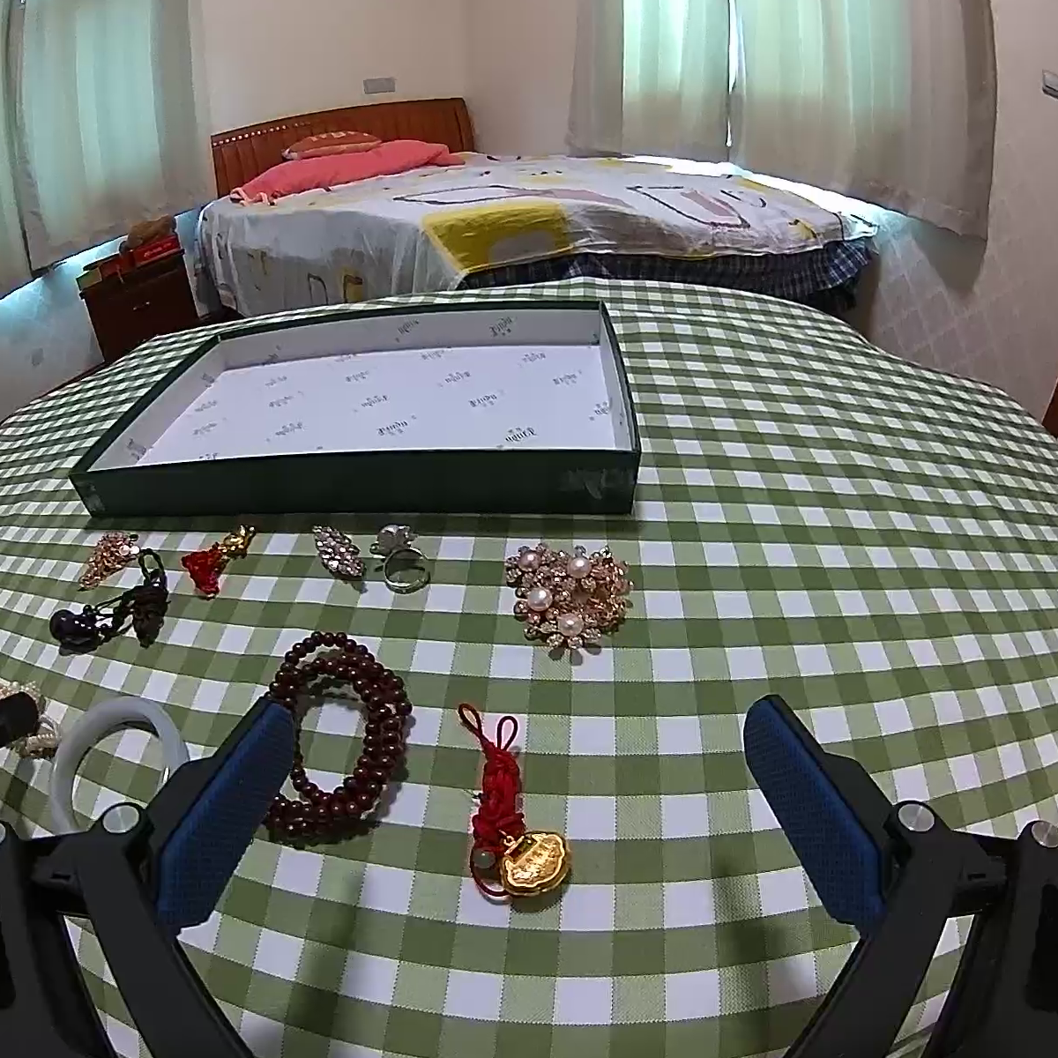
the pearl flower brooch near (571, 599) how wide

4.3 centimetres

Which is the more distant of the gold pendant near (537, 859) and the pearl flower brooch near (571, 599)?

the pearl flower brooch

